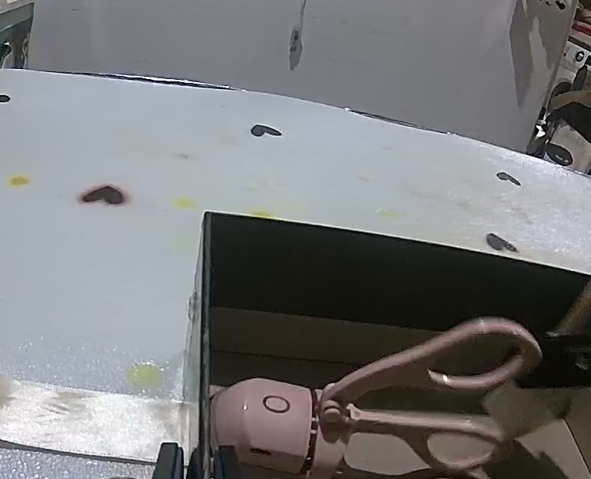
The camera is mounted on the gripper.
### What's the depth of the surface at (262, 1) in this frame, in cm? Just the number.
110.8

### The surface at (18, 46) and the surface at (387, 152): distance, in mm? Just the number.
860

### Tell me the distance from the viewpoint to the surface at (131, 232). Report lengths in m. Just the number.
0.324

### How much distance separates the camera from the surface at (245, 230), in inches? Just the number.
8.7

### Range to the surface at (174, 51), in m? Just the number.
1.142

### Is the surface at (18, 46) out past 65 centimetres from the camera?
yes

